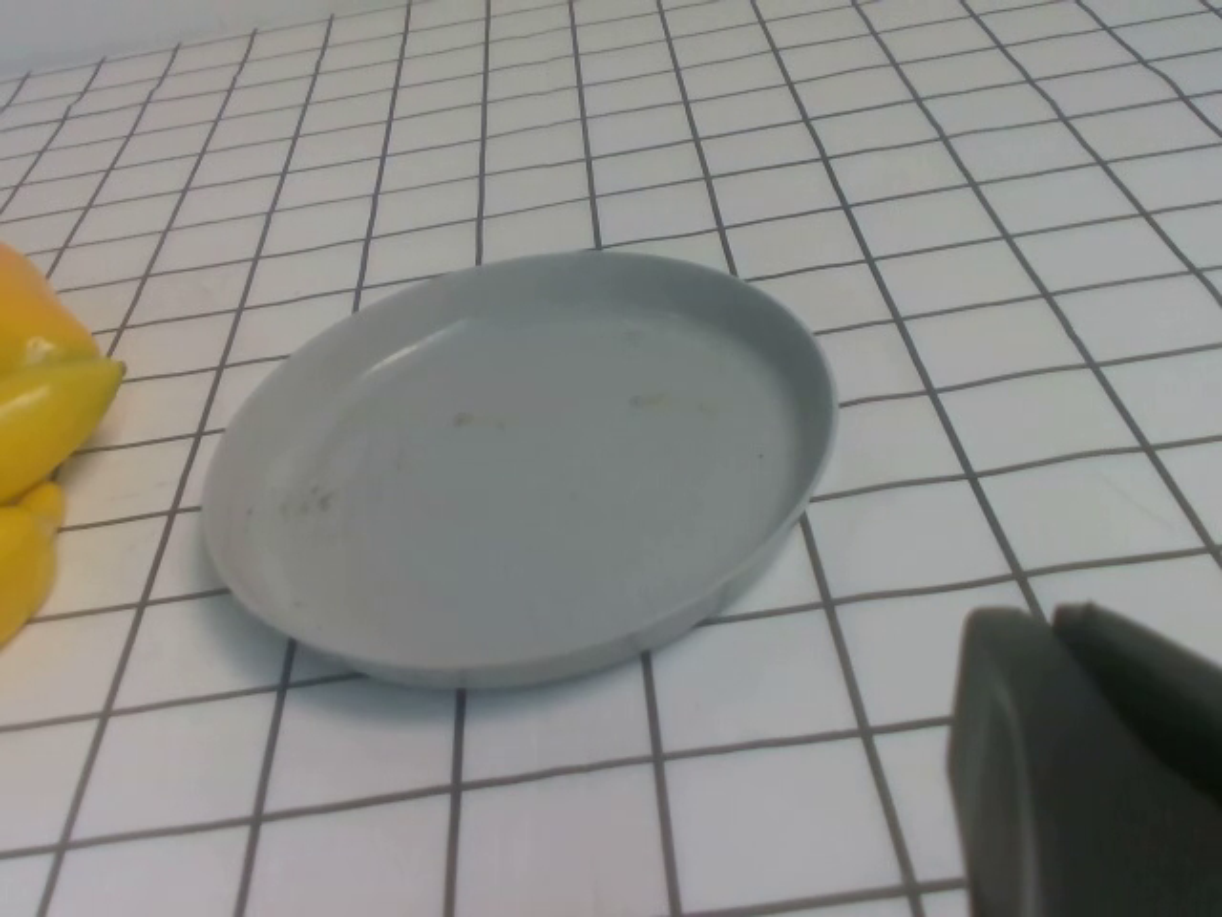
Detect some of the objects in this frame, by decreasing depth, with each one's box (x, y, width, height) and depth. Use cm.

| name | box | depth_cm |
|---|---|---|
| yellow plastic banana | [0, 357, 124, 145] | 36.6 |
| gray round plate | [202, 252, 634, 436] | 35.8 |

